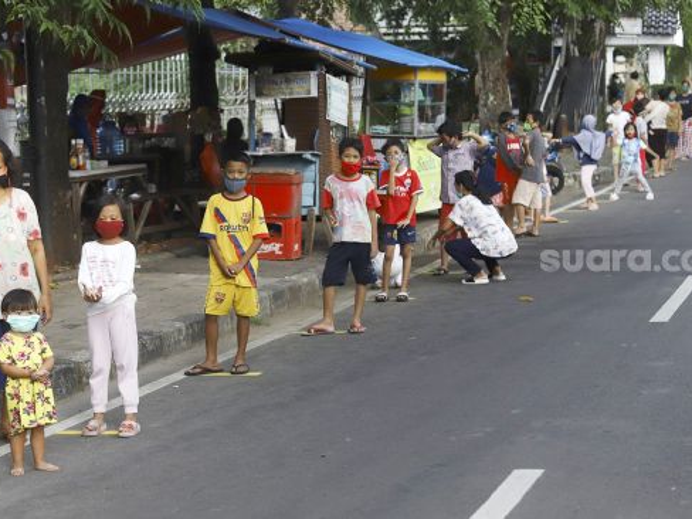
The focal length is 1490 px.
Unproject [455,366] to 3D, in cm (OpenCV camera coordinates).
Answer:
(76, 74, 1028)

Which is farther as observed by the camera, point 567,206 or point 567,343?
point 567,206

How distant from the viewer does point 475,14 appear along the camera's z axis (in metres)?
24.0

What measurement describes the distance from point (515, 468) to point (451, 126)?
28.2 feet

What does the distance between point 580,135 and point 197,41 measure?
641 centimetres

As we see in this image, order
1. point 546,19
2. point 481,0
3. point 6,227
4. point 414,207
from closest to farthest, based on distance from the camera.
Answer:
point 6,227 → point 414,207 → point 481,0 → point 546,19

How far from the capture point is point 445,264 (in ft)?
50.6

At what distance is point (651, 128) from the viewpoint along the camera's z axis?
29.4m

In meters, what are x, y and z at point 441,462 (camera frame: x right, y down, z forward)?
(0.48, 1.03, 7.57)

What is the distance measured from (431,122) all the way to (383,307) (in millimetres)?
8582

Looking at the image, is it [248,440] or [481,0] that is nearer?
[248,440]

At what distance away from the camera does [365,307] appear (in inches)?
524

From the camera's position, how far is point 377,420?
340 inches

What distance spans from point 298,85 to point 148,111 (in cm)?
824

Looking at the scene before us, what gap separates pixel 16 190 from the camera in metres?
8.12

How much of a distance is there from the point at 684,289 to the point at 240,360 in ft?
17.1

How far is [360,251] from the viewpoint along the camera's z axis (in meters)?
11.9

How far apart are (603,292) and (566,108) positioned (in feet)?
79.0

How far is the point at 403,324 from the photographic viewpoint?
485 inches

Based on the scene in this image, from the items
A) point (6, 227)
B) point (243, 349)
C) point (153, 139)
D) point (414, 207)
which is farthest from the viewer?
point (153, 139)

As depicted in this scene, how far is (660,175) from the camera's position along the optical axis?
95.9 ft

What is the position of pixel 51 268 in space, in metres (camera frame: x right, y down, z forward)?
(-2.83, 0.09, 14.28)

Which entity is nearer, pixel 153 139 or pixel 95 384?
pixel 95 384
